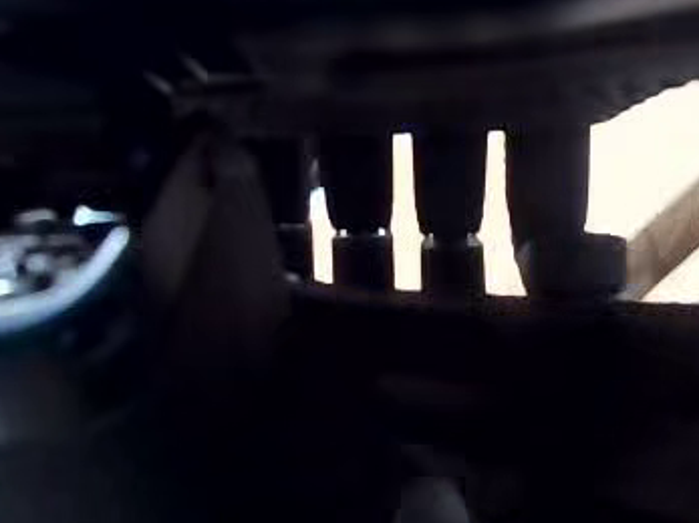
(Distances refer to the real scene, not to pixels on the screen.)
Euclidean the spot at (25, 75)–the spot at (268, 121): 0.9 inches
dist the spot at (63, 373) to the spot at (228, 182): 0.9 inches
the spot at (432, 387) or the spot at (232, 218) in front: The spot at (232, 218)
the spot at (63, 373) depth value: 2.0 inches
nearest pick (the spot at (25, 75), the spot at (470, 310)): The spot at (25, 75)
the spot at (268, 121) camera depth: 2.5 inches
the spot at (432, 387) distance from the spot at (232, 218): 1.5 inches
